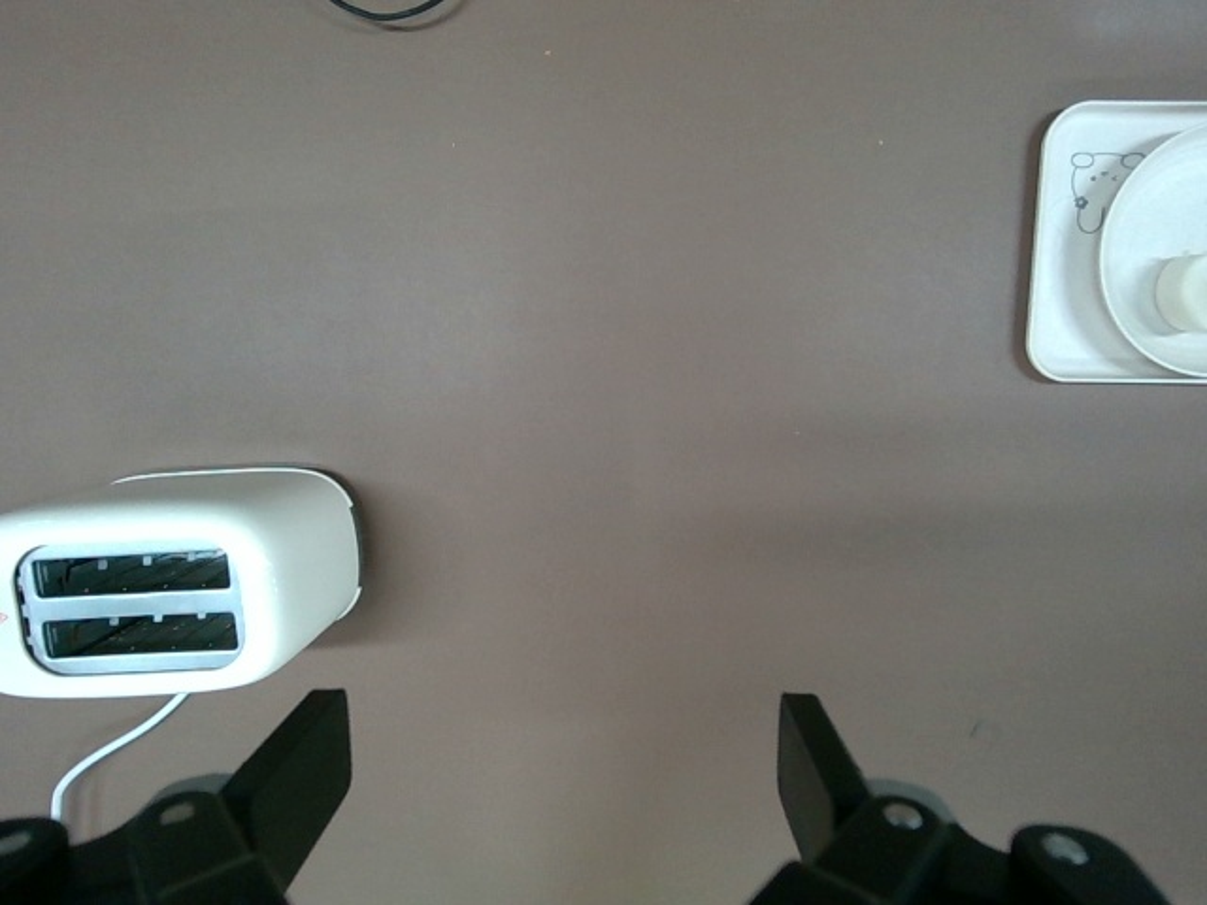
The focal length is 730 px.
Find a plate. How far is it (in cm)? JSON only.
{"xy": [1155, 225], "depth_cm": 58.5}
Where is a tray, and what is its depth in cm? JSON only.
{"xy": [1096, 142], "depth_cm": 57.8}
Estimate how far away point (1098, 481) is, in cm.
61.8
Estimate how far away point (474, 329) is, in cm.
60.0
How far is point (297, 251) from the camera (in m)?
0.592
